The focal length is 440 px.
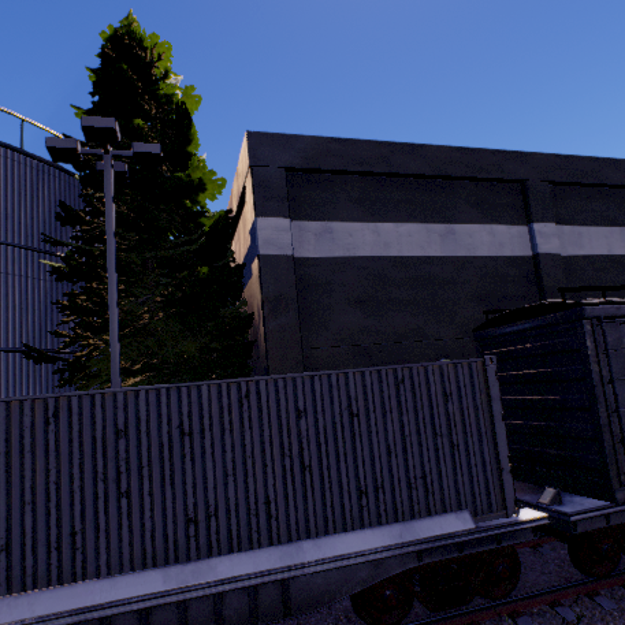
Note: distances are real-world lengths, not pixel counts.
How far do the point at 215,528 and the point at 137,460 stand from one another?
142 cm

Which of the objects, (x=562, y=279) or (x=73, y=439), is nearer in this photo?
(x=73, y=439)

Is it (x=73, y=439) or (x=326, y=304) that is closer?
(x=73, y=439)

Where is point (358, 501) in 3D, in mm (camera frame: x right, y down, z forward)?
(703, 2856, 6491)

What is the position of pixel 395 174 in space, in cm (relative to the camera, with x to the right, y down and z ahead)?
(248, -408, 1329)

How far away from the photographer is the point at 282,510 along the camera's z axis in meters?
6.17

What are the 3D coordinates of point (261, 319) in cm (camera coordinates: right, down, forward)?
(-132, 19, 1136)

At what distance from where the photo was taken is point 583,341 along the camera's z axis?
7821 mm

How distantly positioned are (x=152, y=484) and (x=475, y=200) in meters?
12.6

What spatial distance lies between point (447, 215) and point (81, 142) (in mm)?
11550

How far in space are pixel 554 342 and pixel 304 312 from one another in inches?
233

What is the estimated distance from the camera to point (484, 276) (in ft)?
45.0

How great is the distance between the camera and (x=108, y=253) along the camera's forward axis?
9845 millimetres

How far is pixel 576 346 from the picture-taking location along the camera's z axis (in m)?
7.97

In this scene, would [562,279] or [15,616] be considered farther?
[562,279]

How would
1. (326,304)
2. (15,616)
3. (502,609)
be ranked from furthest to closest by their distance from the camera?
(326,304) → (502,609) → (15,616)

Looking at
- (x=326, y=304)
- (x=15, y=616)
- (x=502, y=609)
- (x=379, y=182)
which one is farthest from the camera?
(x=379, y=182)

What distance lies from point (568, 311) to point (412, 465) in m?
4.15

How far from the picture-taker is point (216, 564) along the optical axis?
5.69m

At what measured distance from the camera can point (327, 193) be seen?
41.7ft

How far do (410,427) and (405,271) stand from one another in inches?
267

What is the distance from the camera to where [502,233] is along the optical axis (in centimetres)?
1424

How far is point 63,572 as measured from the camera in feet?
17.4
